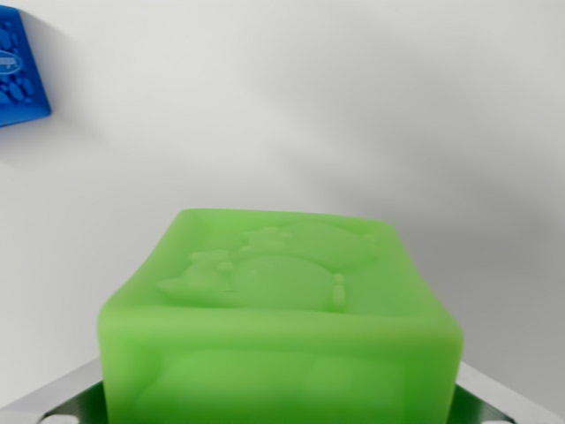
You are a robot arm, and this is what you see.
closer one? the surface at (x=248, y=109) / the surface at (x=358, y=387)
The surface at (x=358, y=387).
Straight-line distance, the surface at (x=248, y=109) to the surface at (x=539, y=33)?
0.15 m.
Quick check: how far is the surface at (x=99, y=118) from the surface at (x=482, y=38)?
0.20 m.
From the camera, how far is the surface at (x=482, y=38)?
0.22 m.
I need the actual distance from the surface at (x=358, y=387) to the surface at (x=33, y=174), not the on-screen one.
0.23 m.
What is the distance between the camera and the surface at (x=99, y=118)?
0.23 m.
